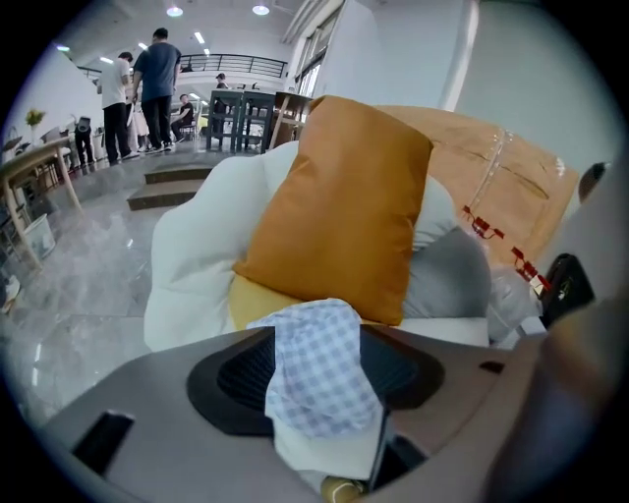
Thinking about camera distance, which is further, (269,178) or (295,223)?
(269,178)

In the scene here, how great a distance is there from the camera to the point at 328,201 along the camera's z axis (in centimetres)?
24.0

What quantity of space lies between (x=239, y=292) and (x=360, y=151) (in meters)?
0.37

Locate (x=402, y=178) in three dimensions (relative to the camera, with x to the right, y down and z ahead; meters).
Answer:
(0.168, -0.144, 0.252)

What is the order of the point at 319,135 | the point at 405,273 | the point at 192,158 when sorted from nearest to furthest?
1. the point at 319,135
2. the point at 405,273
3. the point at 192,158

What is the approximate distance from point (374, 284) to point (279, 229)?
0.671 ft

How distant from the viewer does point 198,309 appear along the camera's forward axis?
23.4 cm

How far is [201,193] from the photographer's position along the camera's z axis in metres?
0.32

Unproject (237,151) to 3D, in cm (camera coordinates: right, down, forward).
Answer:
(-94.9, -118.6, 144.4)

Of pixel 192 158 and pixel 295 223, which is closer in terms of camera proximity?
pixel 295 223

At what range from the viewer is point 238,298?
290 mm

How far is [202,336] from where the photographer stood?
213 millimetres

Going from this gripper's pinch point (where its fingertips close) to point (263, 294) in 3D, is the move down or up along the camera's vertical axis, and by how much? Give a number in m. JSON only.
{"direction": "down", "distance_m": 0.039}

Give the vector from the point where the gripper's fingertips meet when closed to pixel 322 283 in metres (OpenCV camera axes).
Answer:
(0.002, 0.005, 0.156)

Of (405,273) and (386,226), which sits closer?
(386,226)

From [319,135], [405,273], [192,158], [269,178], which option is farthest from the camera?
[192,158]

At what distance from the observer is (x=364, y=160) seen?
0.24 m

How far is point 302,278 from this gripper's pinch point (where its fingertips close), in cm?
16.4

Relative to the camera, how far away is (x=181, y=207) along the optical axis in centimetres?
28.5

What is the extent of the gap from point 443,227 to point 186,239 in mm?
671

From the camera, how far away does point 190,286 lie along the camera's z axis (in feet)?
0.80

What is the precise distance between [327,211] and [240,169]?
312mm

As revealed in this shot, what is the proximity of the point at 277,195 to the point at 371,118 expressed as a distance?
26.6 centimetres

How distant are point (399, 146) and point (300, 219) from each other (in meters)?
0.26

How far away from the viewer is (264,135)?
1561 mm

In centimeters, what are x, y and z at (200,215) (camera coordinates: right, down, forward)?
(-27.8, -8.5, 29.3)

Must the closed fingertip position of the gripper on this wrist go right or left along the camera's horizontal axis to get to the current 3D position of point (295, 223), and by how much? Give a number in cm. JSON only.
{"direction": "left", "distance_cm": 4.6}
